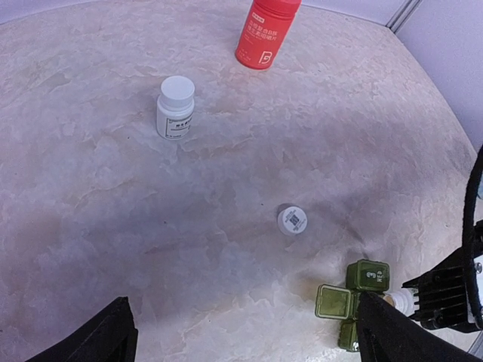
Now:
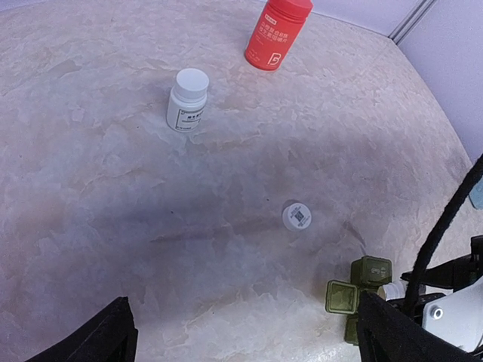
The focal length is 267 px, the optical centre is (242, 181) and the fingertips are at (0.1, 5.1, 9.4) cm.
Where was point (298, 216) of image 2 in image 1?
[293, 220]
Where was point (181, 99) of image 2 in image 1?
[168, 108]
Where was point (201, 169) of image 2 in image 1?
[192, 176]
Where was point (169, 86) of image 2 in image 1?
[158, 93]
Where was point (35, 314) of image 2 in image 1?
[38, 328]
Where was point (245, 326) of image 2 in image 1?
[242, 332]
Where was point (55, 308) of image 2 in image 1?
[56, 322]
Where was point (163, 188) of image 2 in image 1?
[155, 198]
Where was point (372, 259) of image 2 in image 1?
[368, 263]
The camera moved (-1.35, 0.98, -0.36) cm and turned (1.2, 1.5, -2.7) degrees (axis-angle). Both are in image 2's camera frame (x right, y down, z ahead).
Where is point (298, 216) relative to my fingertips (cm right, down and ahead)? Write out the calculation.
Match in image 1: (293, 220)
Lens distortion: small
Corrected for the turn = (293, 220) rotated by (-1.2, -1.5, 2.7) degrees = (284, 228)
Parallax in x = 284 - 298 = -14 px
Pixels from centre = 284 - 242 = 42 px
Depth = (focal length · move right - pixels from centre · move ahead) / parallax = (267 · (-1.35) - 42 · (-0.36)) / (-14) = (-360.45 - (-15.12)) / (-14) = -345.33 / (-14) = 24.7 cm
Right of the camera ≈ 5.3 cm
Down from the camera ≈ 3.3 cm
From the fingertips = (right, down, depth) - fingertips = (5.3, 3.3, 24.7) - (0.1, 5.1, 9.4) = (5.2, -1.8, 15.3) cm
Between the fingers? no
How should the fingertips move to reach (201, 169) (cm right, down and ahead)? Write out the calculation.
Match in image 1: (192, 176)
Lens distortion: small
Corrected for the turn = (192, 176) rotated by (-1.2, -1.5, 2.7) degrees = (185, 179)
Parallax in x = 185 - 201 = -16 px
Pixels from centre = 185 - 242 = -57 px
Depth = (focal length · move right - pixels from centre · move ahead) / parallax = (267 · (-1.35) - (-57) · (-0.36)) / (-16) = (-360.45 - 20.52) / (-16) = -380.97 / (-16) = 23.8 cm
Right of the camera = (x - centre x) · depth / focal length = (201 - 242) · 23.8 / 267 = -3.7 cm
Down from the camera = (y - centre y) · depth / focal length = (169 - 181) · 23.8 / 267 = -1.1 cm
From the fingertips = (right, down, depth) - fingertips = (-3.7, -1.1, 23.8) - (0.1, 5.1, 9.4) = (-3.8, -6.2, 14.4) cm
Between the fingers? no
